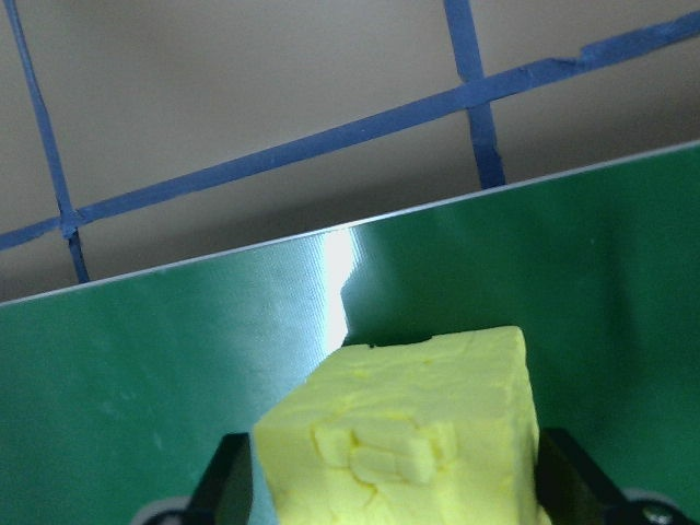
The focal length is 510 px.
In the comparison between the spot at 338,103 and the spot at 626,457, the closer to the camera is the spot at 626,457.
Looking through the camera, the spot at 556,377 is about 16cm away.
Depth-wise, of the spot at 413,42 and the spot at 435,286, the nearer is the spot at 435,286.
Comparing how far the spot at 674,480 and the spot at 136,397 are from the camera, the nearer is the spot at 674,480.
The direct distance between the spot at 413,42 and the spot at 136,397 works out to 18cm.
